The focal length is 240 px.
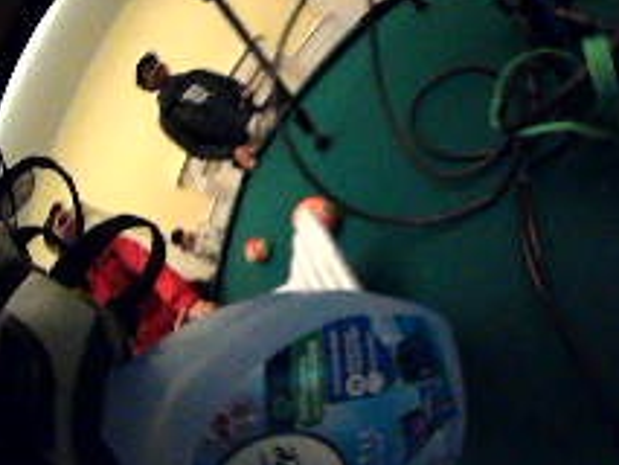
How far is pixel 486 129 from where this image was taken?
0.508 feet

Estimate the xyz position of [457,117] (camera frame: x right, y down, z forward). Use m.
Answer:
(0.144, -0.116, 0.186)

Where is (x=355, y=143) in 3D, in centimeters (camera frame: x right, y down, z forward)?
(6.9, -13.7, 34.5)

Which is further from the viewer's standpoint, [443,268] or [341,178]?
[341,178]

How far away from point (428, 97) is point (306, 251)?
23.1 cm

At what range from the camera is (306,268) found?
0.642ft

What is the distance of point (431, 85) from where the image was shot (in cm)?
22.6

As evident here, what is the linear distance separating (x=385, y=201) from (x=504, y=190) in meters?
0.14

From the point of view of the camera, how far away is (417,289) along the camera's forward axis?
0.597ft

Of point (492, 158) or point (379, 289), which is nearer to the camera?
point (492, 158)

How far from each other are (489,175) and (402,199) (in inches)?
3.73

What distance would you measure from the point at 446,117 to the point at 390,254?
15.6 centimetres

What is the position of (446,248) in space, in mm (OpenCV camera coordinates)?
(107, 14, 168)

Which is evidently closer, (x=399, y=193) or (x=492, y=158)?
(x=492, y=158)

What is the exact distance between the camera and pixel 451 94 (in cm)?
19.9

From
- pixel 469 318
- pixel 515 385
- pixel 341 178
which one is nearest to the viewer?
pixel 515 385

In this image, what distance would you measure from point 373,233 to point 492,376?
18.0 centimetres

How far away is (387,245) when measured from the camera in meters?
0.23

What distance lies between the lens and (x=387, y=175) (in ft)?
0.85

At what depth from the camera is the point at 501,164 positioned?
0.456 ft

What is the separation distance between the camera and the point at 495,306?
0.392ft

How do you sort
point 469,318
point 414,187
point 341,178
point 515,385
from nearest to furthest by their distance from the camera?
point 515,385 → point 469,318 → point 414,187 → point 341,178

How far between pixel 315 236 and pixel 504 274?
14.5cm
